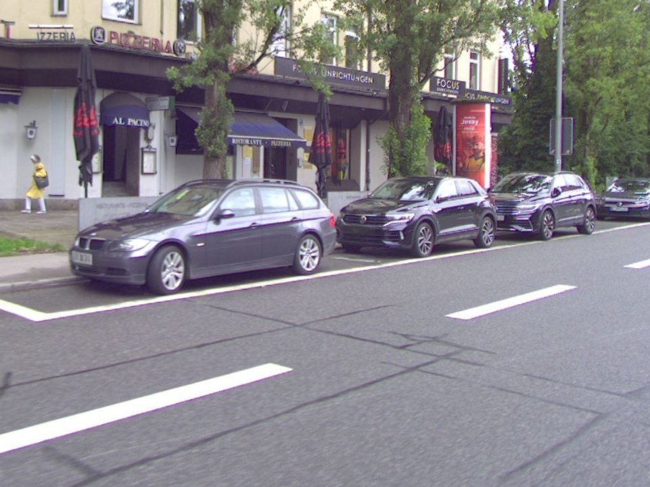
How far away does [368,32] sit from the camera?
20146 millimetres

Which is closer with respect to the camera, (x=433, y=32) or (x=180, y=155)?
(x=433, y=32)

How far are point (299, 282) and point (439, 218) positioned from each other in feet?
16.3

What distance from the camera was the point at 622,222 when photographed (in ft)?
76.9

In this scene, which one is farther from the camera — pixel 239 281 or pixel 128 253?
pixel 239 281

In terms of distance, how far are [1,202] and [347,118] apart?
16415 mm

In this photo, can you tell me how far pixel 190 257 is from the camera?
8.76 m

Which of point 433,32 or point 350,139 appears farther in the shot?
point 350,139

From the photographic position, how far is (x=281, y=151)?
2927 centimetres

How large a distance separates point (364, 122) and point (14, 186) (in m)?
17.0

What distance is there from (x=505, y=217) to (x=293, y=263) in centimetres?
847

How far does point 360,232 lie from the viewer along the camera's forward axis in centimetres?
1333

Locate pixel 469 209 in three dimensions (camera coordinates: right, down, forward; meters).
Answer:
(2.84, -0.69, 14.44)

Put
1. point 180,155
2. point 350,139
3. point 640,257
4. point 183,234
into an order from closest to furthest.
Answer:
point 183,234 < point 640,257 < point 180,155 < point 350,139

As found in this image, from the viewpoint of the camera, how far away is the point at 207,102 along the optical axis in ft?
52.4

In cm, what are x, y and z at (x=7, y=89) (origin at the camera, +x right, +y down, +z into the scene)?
(-906, -421, 1779)

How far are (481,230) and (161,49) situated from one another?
10476mm

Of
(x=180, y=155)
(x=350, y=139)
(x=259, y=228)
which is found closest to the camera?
(x=259, y=228)

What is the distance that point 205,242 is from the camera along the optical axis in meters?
8.82

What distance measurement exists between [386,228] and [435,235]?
1163mm

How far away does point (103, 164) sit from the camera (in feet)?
72.1

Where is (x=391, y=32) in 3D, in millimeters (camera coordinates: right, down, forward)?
(1904, -5938, 19843)

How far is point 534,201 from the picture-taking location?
56.5ft
